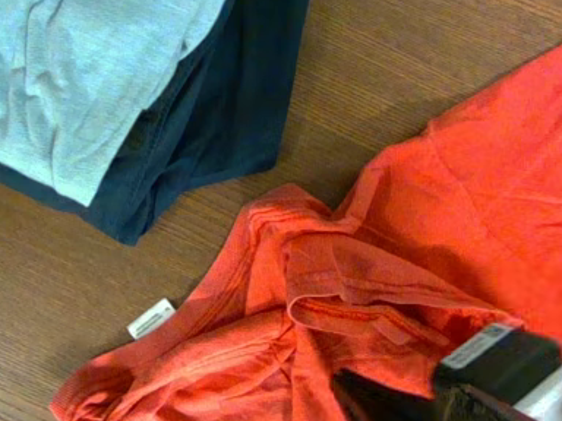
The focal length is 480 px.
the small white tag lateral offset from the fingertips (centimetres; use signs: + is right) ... -4.4
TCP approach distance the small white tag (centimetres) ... 18.9
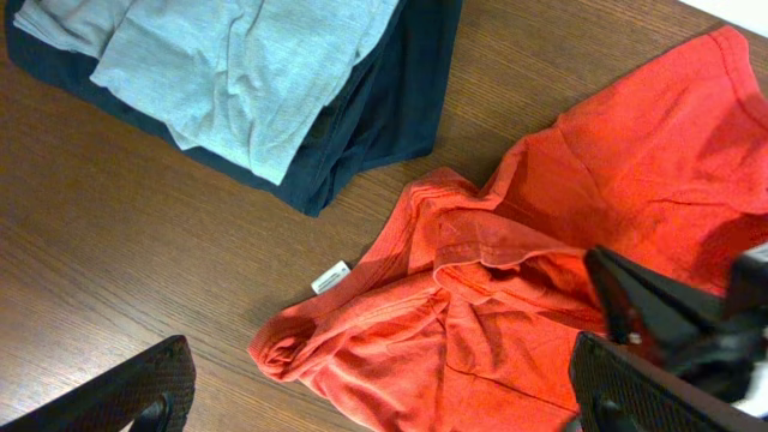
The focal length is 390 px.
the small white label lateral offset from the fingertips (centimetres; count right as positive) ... -4.5
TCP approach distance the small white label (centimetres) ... 18.9
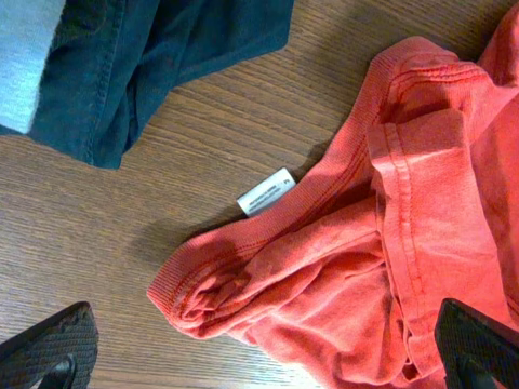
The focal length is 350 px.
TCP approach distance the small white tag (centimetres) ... 10.9
